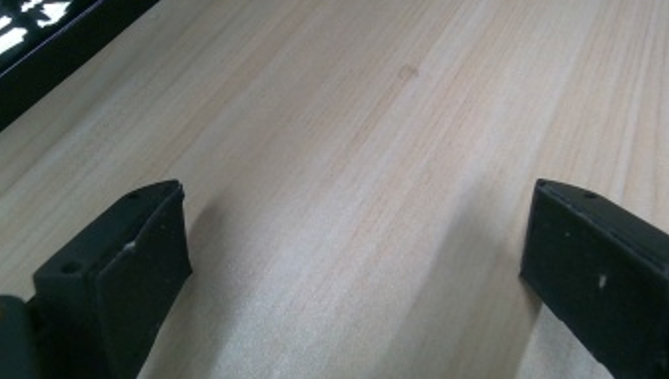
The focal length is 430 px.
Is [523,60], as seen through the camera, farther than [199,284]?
Yes

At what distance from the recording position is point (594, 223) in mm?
68

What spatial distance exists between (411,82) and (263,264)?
70 mm

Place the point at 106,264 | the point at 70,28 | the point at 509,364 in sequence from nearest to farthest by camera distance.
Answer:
the point at 106,264 → the point at 509,364 → the point at 70,28

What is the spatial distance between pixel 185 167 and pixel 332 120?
0.043m

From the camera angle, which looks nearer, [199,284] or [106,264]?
[106,264]

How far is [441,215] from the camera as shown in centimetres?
11.1

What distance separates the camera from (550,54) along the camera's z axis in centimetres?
13.8

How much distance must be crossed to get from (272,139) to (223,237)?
3.0 cm

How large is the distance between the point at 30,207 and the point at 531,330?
0.124 m

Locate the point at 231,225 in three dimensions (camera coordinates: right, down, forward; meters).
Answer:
(-0.026, 0.009, 0.107)

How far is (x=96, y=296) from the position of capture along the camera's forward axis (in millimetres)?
59

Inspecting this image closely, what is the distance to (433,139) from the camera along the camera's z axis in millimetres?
121

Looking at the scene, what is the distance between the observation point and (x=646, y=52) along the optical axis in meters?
0.141

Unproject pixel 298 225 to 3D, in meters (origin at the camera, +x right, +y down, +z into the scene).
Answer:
(-0.009, 0.009, 0.108)

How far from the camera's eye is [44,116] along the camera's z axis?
0.118 metres

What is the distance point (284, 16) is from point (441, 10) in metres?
0.053

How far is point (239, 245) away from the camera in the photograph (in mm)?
104

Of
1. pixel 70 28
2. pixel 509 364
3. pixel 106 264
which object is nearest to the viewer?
pixel 106 264

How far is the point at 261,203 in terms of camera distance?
110mm

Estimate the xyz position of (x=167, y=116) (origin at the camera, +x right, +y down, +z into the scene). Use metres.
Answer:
(-0.048, -0.021, 0.120)

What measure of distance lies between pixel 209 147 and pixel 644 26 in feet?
0.483

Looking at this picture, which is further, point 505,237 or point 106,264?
point 505,237
